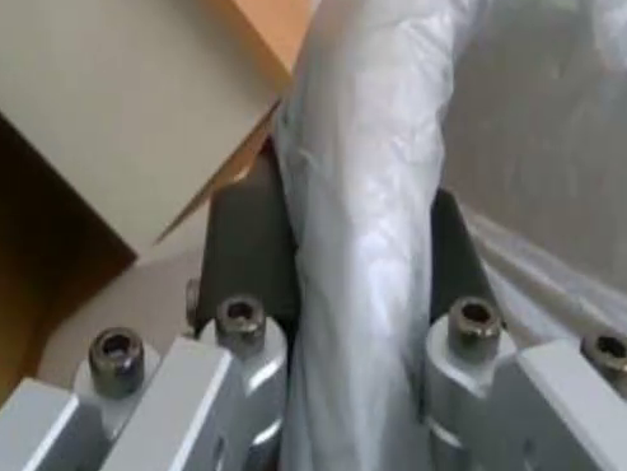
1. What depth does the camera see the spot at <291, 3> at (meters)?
0.481m
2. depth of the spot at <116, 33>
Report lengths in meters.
0.371m
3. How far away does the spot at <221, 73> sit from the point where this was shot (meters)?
0.384m
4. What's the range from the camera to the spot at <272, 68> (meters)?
0.374m
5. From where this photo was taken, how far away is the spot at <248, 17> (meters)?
0.368m
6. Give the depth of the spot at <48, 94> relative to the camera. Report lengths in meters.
0.387m
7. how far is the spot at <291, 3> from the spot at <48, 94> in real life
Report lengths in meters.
0.194m
